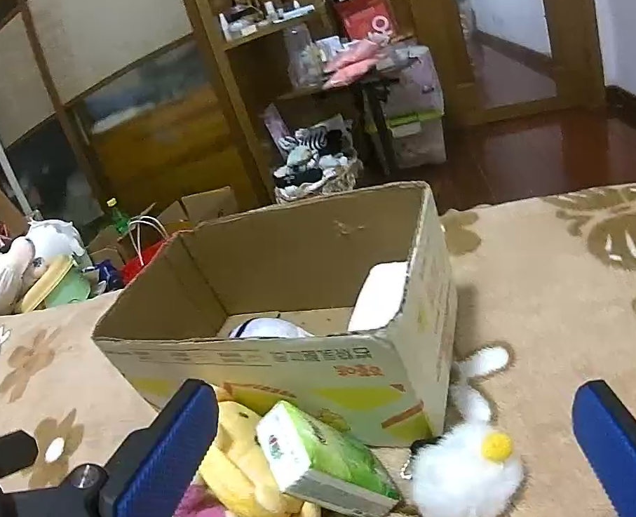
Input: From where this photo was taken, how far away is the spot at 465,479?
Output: The camera is 7.2 in from the spot at 465,479.
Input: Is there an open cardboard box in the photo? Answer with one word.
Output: Yes
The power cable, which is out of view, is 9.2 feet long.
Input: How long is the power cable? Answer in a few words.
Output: 9.2 feet
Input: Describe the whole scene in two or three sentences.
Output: An open cardboard box with a couple of whitish items inside sits on a beige surface with a brown floral pattern. In front of it are a yellow plush toy, a green and white packet and a fluffy white item, with the gripper's jaws on either side. Behind are wooden shelves, a basket of soft toys, a storage bin and a shiny reddish-brown floor.
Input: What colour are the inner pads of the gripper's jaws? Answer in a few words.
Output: Blue
